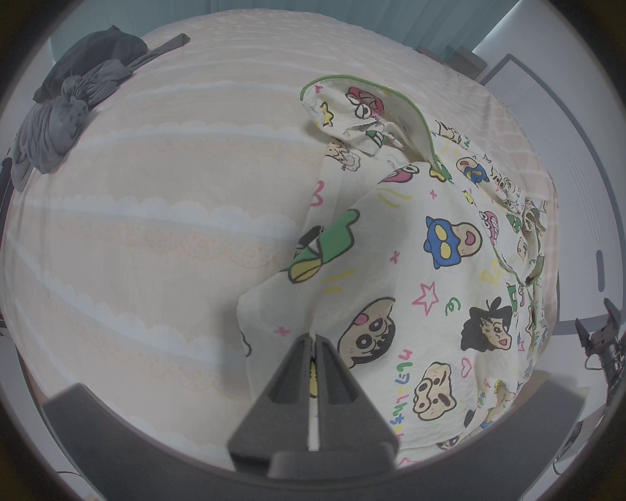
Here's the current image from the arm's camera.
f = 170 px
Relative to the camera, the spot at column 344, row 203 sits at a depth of 11 cm.
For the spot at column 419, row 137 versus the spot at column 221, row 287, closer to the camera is the spot at column 221, row 287.
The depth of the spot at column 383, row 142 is 12 cm.
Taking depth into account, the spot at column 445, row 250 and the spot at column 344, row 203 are 9 cm apart.
